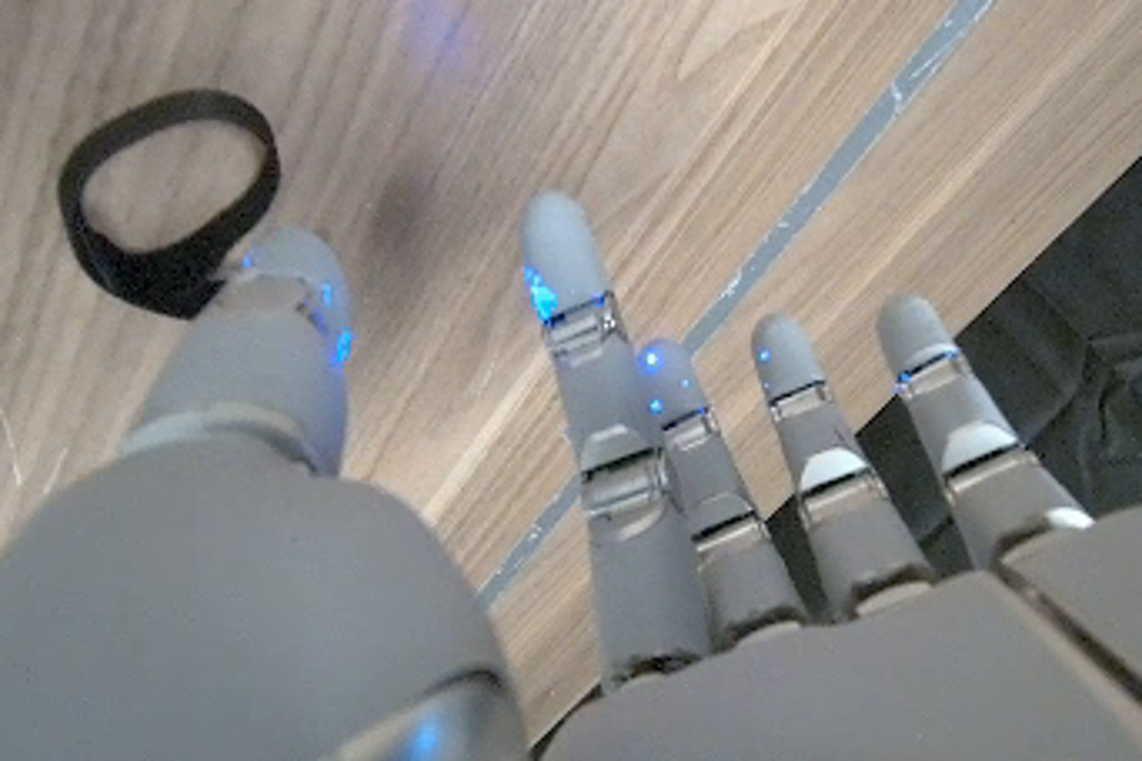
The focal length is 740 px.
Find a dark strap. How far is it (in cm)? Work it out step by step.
Pixel: (161, 278)
Edges: (103, 285), (224, 92)
Apparent size = √((224 - 103)² + (285 - 92)²) = 228 px
Actual size ≈ 5.1 cm
Distance = focal length × actual size / apparent size = 740 × 5.1 / 228 = 16.6 cm
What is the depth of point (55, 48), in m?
0.14
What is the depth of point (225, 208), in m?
0.18
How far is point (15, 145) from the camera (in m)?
0.15
